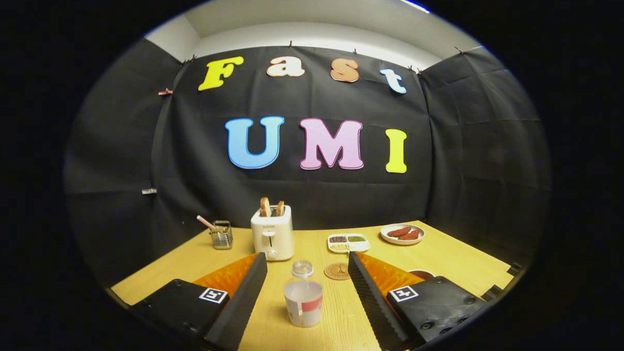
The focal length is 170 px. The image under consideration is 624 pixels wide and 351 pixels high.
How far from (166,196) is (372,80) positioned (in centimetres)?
158.0

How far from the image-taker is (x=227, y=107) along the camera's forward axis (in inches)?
31.49

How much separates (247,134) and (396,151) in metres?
0.868

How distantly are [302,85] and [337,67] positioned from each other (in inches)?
12.64

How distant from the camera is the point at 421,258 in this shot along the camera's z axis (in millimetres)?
381

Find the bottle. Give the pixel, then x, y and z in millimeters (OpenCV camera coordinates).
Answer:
(303, 296), at (-12, 189, 175)

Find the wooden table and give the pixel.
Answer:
(337, 333)

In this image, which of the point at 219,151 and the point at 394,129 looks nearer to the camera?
the point at 219,151

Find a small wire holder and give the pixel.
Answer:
[222, 235]

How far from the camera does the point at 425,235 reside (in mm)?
560

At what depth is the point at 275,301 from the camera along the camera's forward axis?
25.1cm

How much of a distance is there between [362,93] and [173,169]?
126.7cm

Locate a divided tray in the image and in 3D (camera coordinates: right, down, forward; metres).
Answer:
(348, 243), at (0.131, 0.271, 0.542)

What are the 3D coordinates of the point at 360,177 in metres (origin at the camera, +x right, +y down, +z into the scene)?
(0.265, 0.008, 0.903)

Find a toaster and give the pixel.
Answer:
[272,233]

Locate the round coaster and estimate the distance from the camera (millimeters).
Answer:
(338, 271), 366 millimeters

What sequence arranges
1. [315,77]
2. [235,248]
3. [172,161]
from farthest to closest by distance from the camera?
[315,77] > [172,161] > [235,248]

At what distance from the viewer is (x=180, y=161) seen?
75.3cm

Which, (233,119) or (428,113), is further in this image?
(428,113)

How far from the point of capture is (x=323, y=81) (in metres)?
0.884

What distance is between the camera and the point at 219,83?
785mm

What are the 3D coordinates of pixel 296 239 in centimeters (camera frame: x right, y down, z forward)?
(-6.0, 27.6, 59.5)

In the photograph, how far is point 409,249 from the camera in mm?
459
